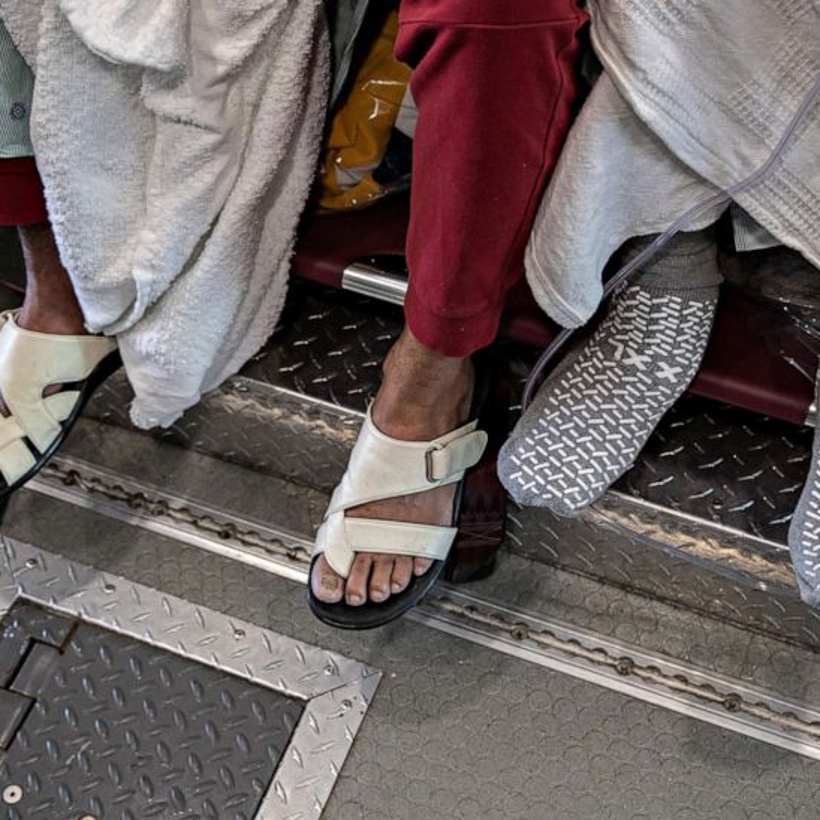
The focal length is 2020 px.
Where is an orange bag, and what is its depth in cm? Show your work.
Pixel: (371, 130)
Edge pixels: (352, 208), (397, 14)
Apparent size = √((397 − 352)² + (208 − 14)²) = 199 px
True size ≈ 17.8 cm
Depth = focal length × true size / apparent size = 2020 × 17.8 / 199 = 180.7 cm
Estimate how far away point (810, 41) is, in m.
1.58
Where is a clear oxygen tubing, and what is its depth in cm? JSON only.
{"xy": [765, 166], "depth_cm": 163.2}
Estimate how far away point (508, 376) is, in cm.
189.4
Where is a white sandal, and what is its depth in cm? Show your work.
Pixel: (391, 536)
Edge pixels: (334, 624), (473, 421)
Apparent size = √((473 − 334)² + (624 − 421)²) = 246 px
True size ≈ 21.9 cm
Depth = focal length × true size / apparent size = 2020 × 21.9 / 246 = 179.8 cm
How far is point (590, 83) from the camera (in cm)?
167.3
